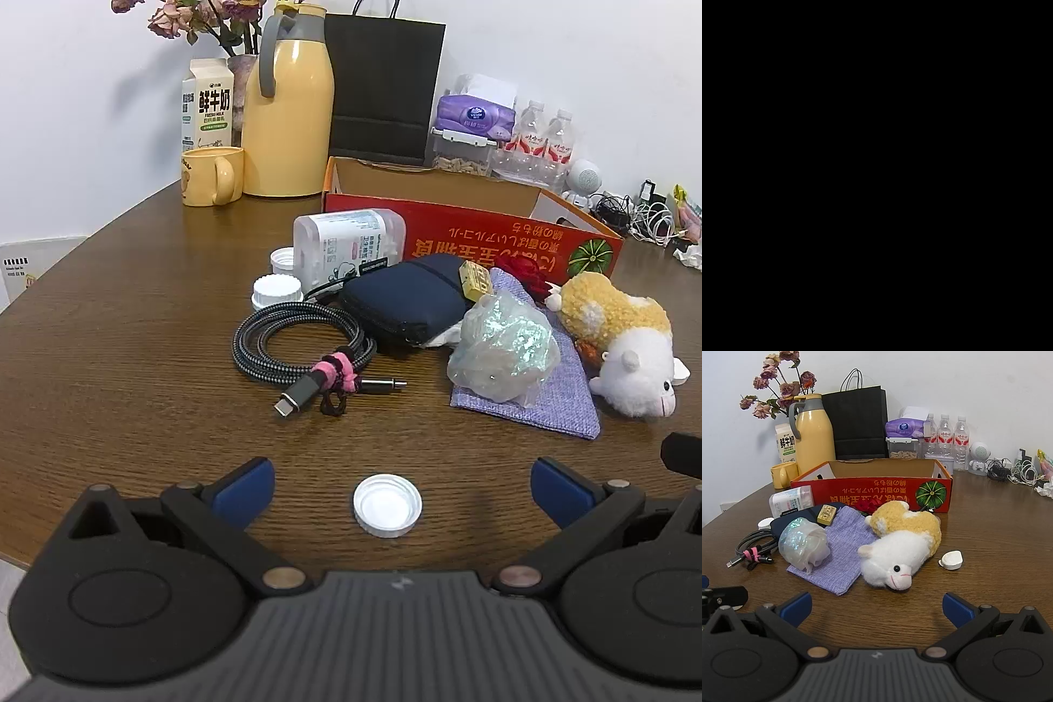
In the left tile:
- width across the white bottle cap seen at (387, 505): 32 millimeters.
- point-to-point distance the white bottle cap seen at (387, 505)–the yellow jug seen at (288, 117): 540 millimeters.
